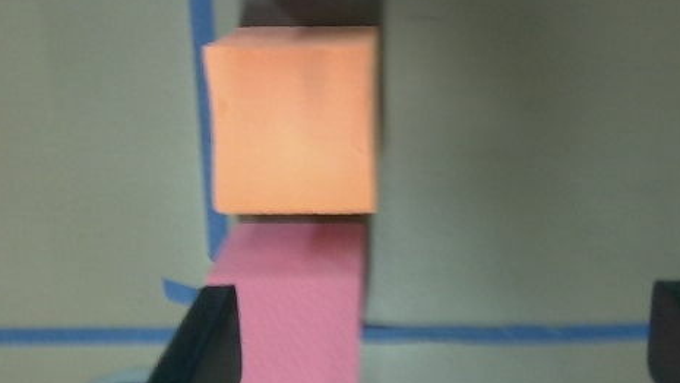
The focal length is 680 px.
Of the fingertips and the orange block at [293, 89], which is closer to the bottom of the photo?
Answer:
the fingertips
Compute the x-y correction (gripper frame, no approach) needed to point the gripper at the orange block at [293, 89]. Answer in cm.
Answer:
left 5.0 centimetres / up 3.5 centimetres
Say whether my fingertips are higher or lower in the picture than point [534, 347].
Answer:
higher
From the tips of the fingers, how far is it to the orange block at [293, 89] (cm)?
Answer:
around 11.0 centimetres
